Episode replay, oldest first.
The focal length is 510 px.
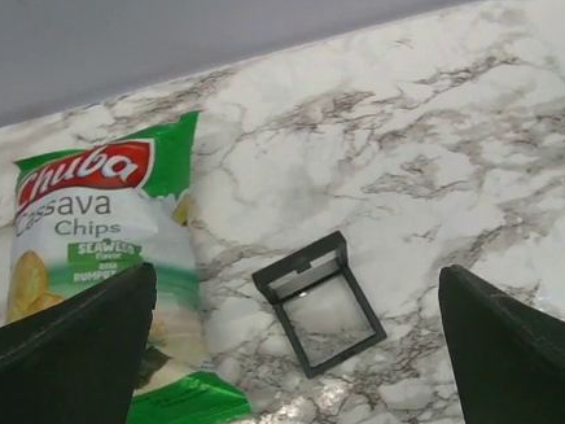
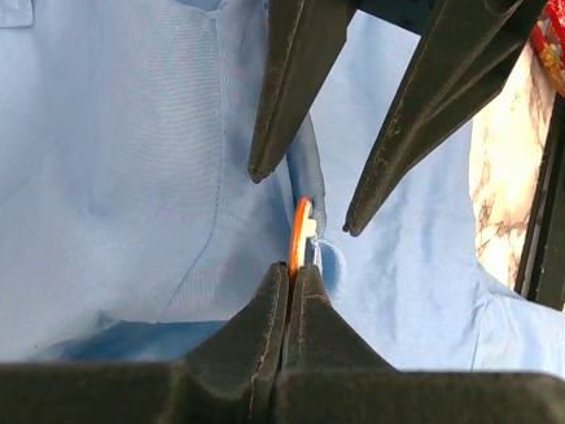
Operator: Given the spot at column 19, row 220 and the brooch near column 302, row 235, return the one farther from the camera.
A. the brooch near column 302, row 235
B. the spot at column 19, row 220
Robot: B.
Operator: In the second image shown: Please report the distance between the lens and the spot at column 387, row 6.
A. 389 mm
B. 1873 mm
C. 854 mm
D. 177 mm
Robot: D.
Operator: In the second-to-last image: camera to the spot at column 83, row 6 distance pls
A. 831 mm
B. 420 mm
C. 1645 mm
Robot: B.
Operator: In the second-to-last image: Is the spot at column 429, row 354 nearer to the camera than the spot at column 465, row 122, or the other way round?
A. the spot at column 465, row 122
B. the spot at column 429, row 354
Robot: B.
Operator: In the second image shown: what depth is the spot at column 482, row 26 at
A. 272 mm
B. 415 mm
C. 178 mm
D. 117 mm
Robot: D.
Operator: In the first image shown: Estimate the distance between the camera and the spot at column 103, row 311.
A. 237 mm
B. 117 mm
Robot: B.
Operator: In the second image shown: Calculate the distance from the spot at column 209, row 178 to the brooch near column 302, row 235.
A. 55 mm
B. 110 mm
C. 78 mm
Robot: A.
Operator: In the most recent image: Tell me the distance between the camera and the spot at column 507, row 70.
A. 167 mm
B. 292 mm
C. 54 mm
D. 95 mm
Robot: A.
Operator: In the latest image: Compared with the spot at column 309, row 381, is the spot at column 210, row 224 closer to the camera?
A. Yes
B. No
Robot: B.
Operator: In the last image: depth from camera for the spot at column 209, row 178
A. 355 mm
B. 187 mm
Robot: B.
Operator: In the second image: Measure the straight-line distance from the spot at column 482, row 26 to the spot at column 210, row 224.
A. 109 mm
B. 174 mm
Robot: A.
